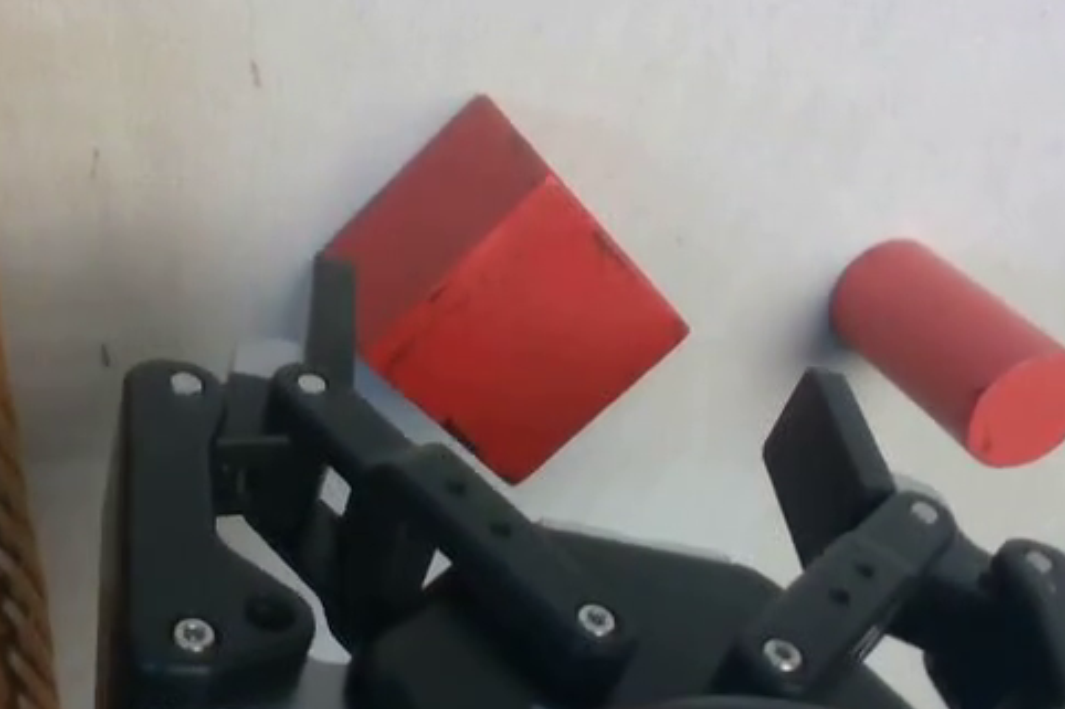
Compared with the left side of the image, does the right side show more or less of the cylinder at [1006, 387]?
more

To bring the red cube at [504, 314] into the middle of the view after focusing on the cylinder at [1006, 387], should I tell the operator to pan right or left?
left

